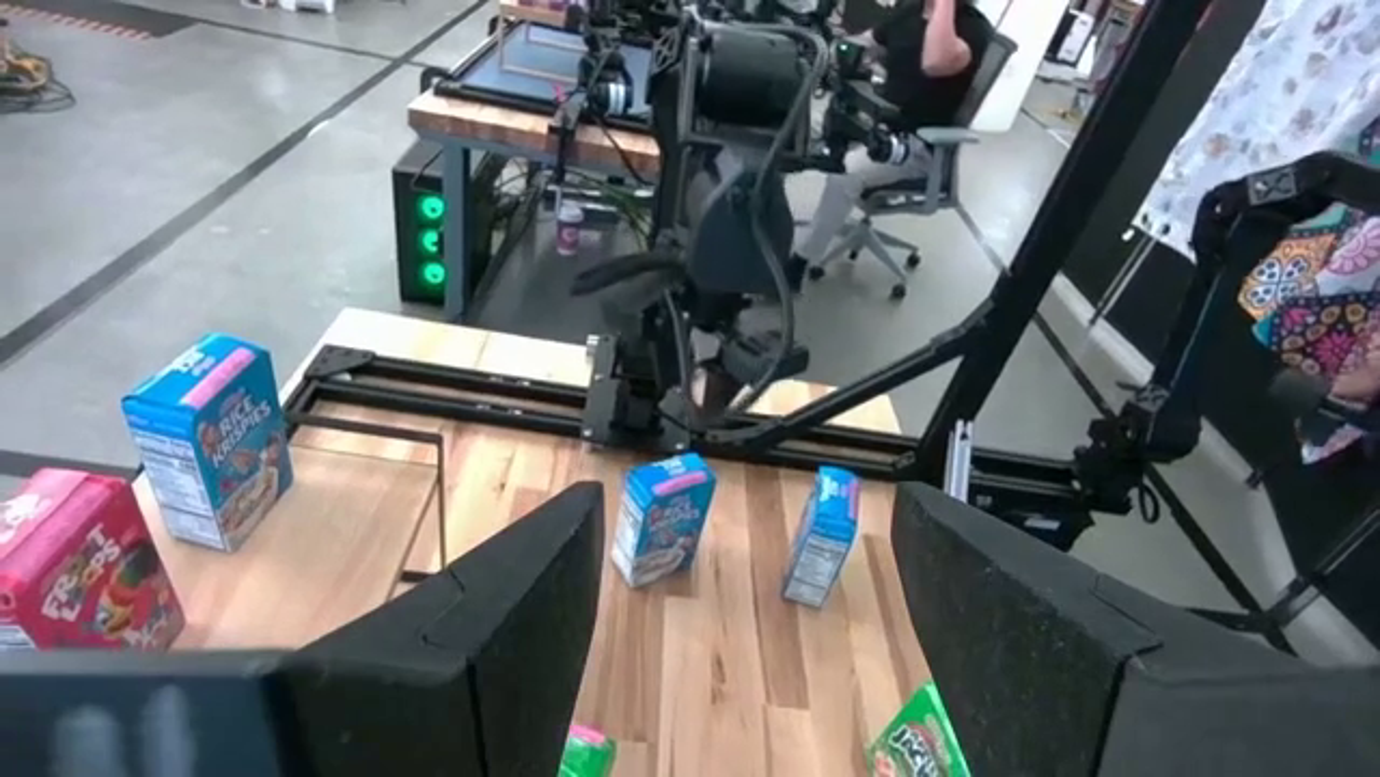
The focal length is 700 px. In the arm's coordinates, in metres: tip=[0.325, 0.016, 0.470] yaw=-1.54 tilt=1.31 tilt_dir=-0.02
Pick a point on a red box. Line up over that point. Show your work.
Red box: at (89, 596)
Where the gripper would land: below the image
Offset right in the image ≈ -0.267 m
Offset up in the image ≈ 0.139 m
Image right, in the arm's axes = (cos(yaw), sin(yaw)) = (cos(-1.54), sin(-1.54)) = (0.031, -1.000)
Image up, in the arm's axes = (-sin(yaw), cos(yaw)) = (1.000, 0.031)
Move = offset right × image right + offset up × image up = -0.267 × (0.031, -1.000) + 0.139 × (1.000, 0.031) = (0.131, 0.271) m
Goal = tip + move = (0.325, 0.016) + (0.131, 0.271) = (0.456, 0.287) m
Distance to move = √(0.131² + 0.271²) = 0.301 m
Lined up before the move (within 0.02 m)? 0.301 ≥ 0.02, so no
